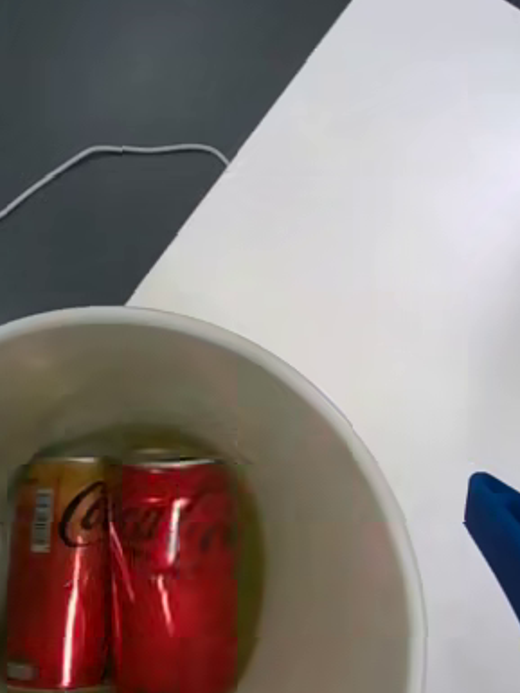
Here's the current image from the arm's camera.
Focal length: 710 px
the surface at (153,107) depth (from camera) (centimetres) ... 139
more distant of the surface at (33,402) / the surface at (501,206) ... surface at (501,206)
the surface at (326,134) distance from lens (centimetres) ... 56
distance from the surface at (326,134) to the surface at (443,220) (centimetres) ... 11
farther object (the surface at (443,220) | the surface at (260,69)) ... surface at (260,69)
